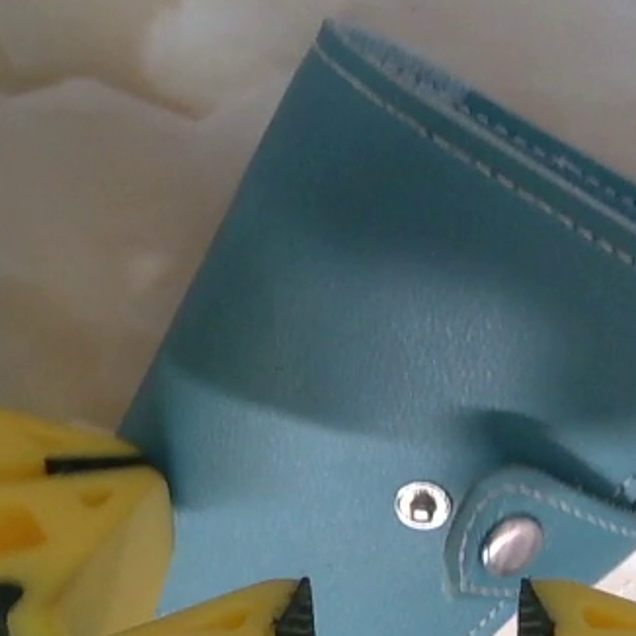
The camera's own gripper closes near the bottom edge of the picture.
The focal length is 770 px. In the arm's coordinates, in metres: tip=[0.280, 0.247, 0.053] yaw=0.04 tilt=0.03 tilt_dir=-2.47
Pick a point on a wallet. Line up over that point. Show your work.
Wallet: pixel (447, 346)
Spot straight below the gripper: (419, 489)
Error right in the image ≈ 0.003 m
Error up in the image ≈ 0.024 m
Image right, in the arm's axes = (cos(yaw), sin(yaw)) = (cos(0.04), sin(0.04)) = (0.999, 0.040)
Image up, in the arm's axes = (-sin(yaw), cos(yaw)) = (-0.040, 0.999)
Move = error right × image right + error up × image up = 0.003 × (0.999, 0.040) + 0.024 × (-0.040, 0.999) = (0.002, 0.024) m
New position = tip + move = (0.280, 0.247) + (0.002, 0.024) = (0.282, 0.271) m
Distance to move = √(0.002² + 0.024²) = 0.024 m
Lined up before moving (within 0.02 m)? 0.024 ≥ 0.02, so no
